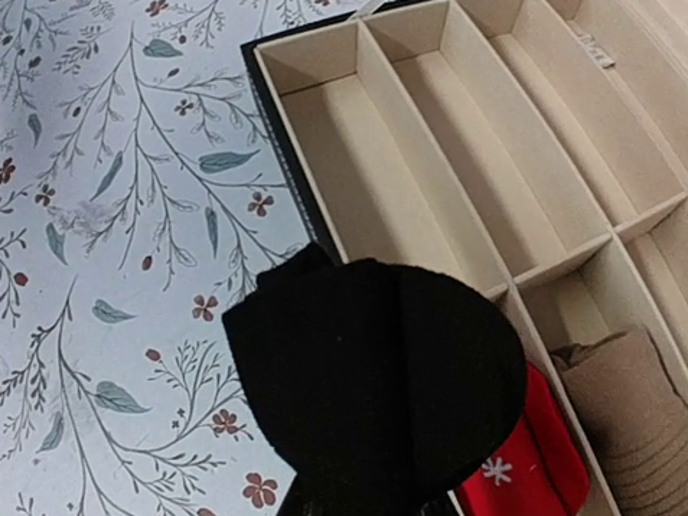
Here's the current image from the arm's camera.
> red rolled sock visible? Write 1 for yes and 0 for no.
1
